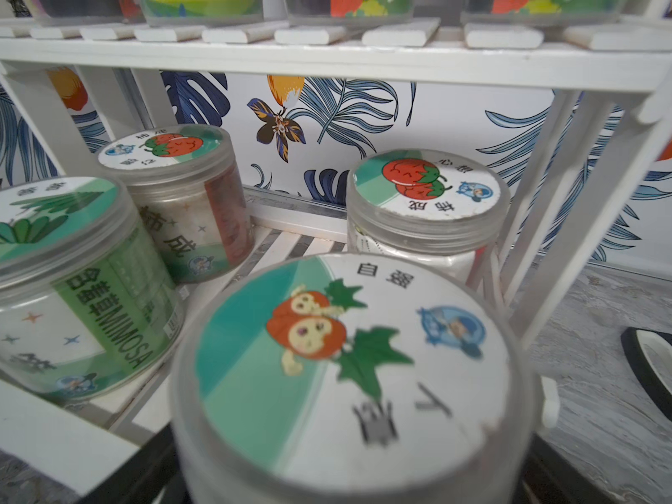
(1) How far does point (x=32, y=192) lie from the point of view of this shot? Tell me briefly.
Solution: Roughly 15.0 cm.
(2) What's the camera depth reading for point (x=671, y=252)? Tell me briefly.
Solution: 39.5 cm, roughly.
(3) Estimate the distance from the camera to point (x=521, y=262). Tell me briefly.
Solution: Somewhere near 16.3 cm.
(4) Looking from the camera, how much further away is point (x=424, y=110) than point (x=596, y=235)? Tell me briefly.
Solution: by 32.5 cm
